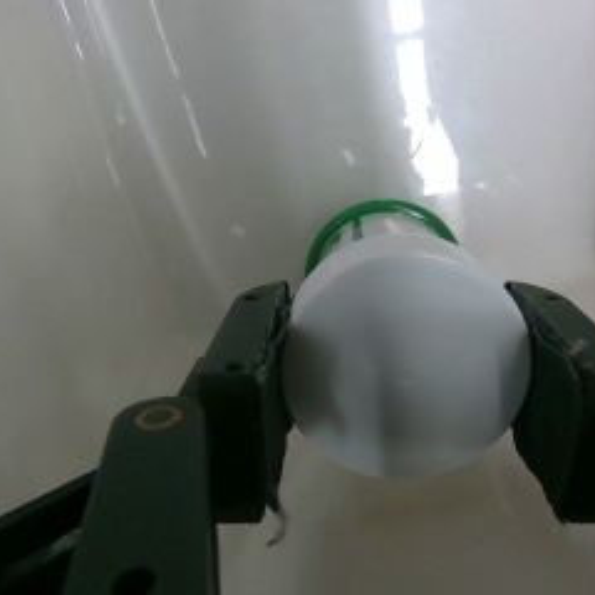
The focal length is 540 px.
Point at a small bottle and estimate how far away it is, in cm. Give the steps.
Pixel: (400, 360)
Edges: (288, 338), (529, 338)
Span in pixels = 529 - 288 = 241 px
Physical span ≈ 3.8 cm
Distance = focal length · physical span / span in pixels = 540 · 3.8 / 241 = 8.5 cm
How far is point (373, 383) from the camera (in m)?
0.086
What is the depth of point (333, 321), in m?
0.084
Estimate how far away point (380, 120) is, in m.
0.143
